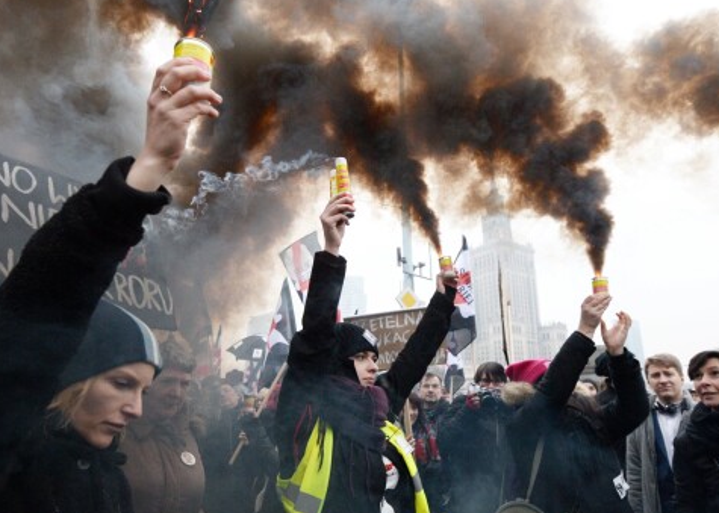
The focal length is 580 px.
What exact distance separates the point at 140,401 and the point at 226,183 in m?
6.74

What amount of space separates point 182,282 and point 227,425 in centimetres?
252

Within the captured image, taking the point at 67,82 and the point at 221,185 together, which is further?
the point at 221,185

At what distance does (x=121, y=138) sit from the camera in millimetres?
5512

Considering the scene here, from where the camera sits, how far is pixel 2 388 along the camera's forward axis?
1020mm

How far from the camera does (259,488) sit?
16.4ft

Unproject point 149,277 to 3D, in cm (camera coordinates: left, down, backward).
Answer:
(145, 15, -394)

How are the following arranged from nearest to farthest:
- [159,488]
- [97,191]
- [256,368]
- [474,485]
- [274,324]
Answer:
[97,191], [159,488], [474,485], [274,324], [256,368]

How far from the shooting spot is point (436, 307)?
10.9ft

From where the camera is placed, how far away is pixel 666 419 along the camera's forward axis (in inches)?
179

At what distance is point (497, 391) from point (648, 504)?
56.3 inches

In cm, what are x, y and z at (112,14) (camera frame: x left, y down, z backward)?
(206, -201, -490)

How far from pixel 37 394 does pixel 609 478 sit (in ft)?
9.34

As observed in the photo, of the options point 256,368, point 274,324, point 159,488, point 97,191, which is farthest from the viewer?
point 256,368

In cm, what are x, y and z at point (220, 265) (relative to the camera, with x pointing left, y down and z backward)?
(224, 16, -926)

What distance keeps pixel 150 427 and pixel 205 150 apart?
4.93 m

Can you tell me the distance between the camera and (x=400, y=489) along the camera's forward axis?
2.84 m

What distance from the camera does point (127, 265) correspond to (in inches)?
148

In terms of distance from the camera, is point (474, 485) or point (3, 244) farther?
point (474, 485)

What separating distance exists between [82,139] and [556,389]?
4377 millimetres

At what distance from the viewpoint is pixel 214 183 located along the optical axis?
7762 millimetres

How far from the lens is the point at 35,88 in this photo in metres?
4.43

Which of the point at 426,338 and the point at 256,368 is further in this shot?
the point at 256,368
